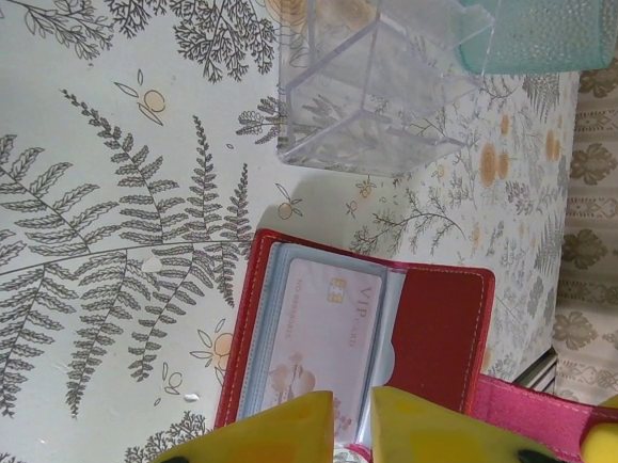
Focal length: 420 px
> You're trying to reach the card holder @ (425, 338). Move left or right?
The card holder @ (425, 338) lies to the gripper's right.
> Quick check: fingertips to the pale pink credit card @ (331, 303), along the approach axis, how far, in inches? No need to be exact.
Along where the gripper points, the separation between its tips and the pale pink credit card @ (331, 303) is 4 in.
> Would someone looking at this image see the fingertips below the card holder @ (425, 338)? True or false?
True.
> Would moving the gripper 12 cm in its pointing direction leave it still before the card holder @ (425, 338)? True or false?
False.
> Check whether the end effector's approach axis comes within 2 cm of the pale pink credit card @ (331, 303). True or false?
False.
